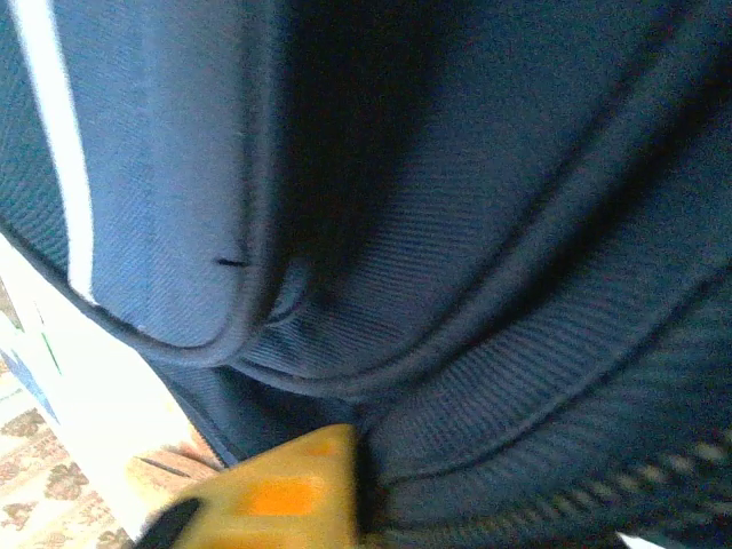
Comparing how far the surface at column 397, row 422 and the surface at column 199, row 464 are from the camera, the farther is the surface at column 199, row 464.
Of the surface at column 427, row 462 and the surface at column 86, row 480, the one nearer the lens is the surface at column 427, row 462.
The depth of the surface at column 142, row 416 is 13.5 inches.
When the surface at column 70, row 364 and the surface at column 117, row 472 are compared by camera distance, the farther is the surface at column 117, row 472.
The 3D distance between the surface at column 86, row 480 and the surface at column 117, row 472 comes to 13.0 inches.
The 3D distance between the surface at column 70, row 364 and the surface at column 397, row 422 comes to 18.1 inches.
